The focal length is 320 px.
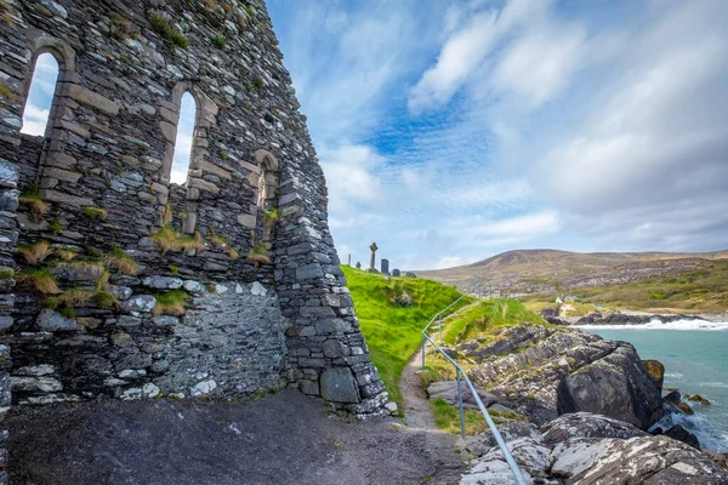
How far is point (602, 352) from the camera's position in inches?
559

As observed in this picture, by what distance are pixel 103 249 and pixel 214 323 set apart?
2.68 meters

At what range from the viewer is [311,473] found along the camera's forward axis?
19.7 feet

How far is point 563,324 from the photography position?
192 ft

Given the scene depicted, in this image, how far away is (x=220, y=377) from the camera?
7332 mm

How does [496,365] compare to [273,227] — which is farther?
[496,365]

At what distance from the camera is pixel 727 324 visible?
214 feet

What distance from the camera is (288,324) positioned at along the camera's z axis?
9219mm

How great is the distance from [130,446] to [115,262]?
3.17 metres

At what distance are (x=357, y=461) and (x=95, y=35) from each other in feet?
31.9

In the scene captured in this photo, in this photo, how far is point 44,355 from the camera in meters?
5.06

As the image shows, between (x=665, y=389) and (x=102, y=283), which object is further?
(x=665, y=389)

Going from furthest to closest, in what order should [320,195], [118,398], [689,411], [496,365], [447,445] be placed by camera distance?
1. [689,411]
2. [496,365]
3. [320,195]
4. [447,445]
5. [118,398]

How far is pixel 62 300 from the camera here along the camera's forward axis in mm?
5293

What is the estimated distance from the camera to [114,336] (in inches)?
231

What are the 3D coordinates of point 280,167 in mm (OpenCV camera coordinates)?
(-2656, -2385, 10367)

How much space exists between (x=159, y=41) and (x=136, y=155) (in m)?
2.83

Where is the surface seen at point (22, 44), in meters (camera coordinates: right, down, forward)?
(-5.23, -3.04, 4.97)

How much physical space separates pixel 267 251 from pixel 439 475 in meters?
6.84

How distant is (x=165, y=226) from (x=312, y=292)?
387 centimetres

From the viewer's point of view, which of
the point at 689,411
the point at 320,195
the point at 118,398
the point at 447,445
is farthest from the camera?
the point at 689,411

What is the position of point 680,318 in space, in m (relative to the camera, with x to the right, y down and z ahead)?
(73.26, 17.58, 75.19)

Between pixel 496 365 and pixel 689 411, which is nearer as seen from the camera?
pixel 496 365
